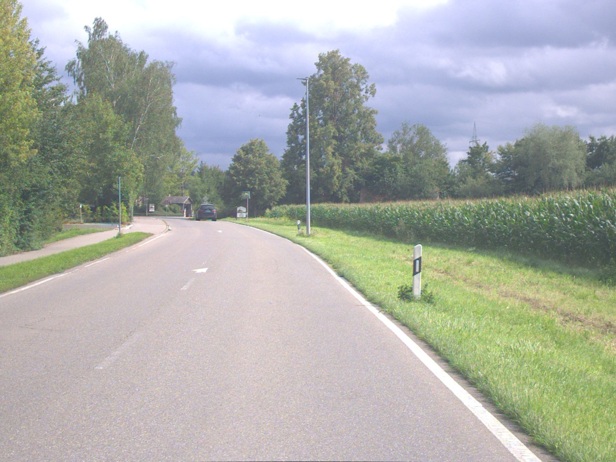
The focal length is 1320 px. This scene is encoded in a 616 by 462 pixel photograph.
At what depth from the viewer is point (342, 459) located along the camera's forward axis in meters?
7.93

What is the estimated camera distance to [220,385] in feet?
36.9

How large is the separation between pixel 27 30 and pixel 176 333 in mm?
35216

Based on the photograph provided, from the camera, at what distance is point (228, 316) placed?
18498mm

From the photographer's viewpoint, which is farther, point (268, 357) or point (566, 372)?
point (268, 357)

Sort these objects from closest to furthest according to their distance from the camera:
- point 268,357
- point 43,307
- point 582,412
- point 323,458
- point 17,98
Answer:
point 323,458 → point 582,412 → point 268,357 → point 43,307 → point 17,98

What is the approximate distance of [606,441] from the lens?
8193 millimetres

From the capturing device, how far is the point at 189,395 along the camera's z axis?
10632mm

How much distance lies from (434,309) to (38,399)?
888 centimetres

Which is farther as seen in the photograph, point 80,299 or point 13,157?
point 13,157

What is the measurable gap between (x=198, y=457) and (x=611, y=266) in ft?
73.1

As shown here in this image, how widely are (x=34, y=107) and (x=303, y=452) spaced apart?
4197 cm

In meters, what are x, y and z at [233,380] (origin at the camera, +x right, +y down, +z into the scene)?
(-0.65, 1.30, 11.52)

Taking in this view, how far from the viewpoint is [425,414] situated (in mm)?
9804

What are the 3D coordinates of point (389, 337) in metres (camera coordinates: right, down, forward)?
(0.96, 1.25, 15.52)

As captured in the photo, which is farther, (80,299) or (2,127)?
(2,127)

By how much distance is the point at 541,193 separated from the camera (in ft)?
141

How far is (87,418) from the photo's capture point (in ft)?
30.9

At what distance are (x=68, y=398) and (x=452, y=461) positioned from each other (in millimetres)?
3664

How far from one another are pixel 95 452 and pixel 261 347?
20.1 feet

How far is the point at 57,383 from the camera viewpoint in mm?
11291

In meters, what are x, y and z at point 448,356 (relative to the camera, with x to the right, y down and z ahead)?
(1.45, 1.28, 13.59)

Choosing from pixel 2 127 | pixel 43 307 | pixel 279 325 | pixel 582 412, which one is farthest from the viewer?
pixel 2 127
